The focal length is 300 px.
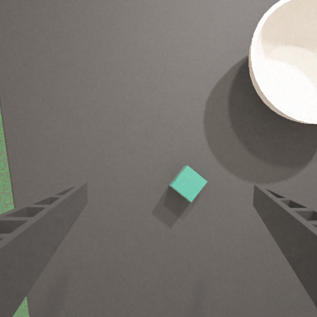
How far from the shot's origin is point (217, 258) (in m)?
0.246

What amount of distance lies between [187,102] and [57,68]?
111mm

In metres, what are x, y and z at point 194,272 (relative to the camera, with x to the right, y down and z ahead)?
(0.030, 0.094, 0.245)

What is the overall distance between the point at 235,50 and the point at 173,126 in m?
0.087

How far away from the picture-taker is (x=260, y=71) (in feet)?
0.818

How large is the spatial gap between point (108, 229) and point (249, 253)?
11.9 cm

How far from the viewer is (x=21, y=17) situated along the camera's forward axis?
25.2 cm

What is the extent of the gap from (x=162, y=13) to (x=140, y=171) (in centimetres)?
13.6

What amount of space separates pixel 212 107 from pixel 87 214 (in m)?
0.136

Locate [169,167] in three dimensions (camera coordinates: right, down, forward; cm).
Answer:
(0.9, 0.7, 24.9)

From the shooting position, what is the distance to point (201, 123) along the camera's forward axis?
25.2cm

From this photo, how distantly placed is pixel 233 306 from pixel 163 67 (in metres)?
0.208

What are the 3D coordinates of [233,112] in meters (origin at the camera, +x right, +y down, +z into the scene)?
(0.065, -0.039, 0.254)

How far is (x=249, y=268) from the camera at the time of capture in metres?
0.247

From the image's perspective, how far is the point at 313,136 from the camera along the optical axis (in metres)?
0.256

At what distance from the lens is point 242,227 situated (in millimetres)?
249

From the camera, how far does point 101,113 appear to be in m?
0.250

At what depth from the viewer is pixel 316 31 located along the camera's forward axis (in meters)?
0.246
